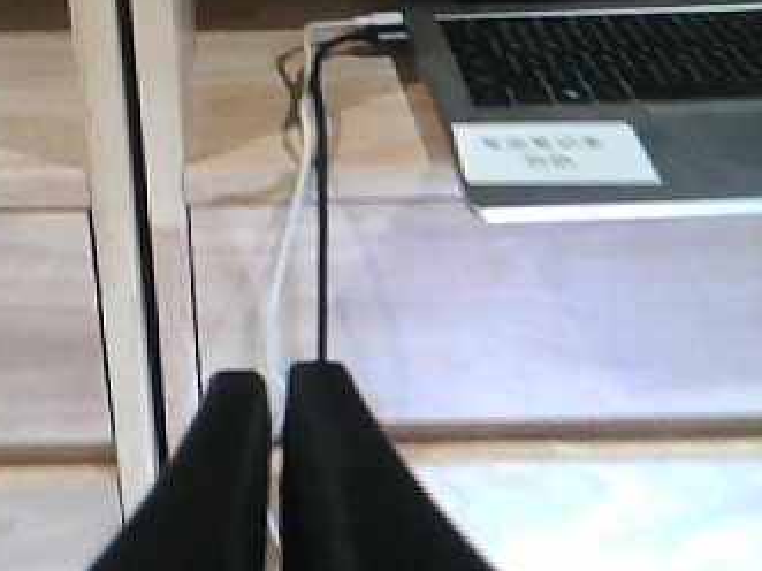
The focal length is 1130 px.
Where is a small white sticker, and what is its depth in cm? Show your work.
Position in the image: (500, 153)
Edge pixels: (459, 154), (648, 154)
Apparent size = 648 - 459 = 189 px
Actual size ≈ 8.1 cm
Distance = focal length × actual size / apparent size = 1130 × 8.1 / 189 = 48.4 cm
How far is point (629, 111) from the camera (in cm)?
52.6
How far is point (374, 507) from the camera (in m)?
0.09
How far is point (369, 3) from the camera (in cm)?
68.9
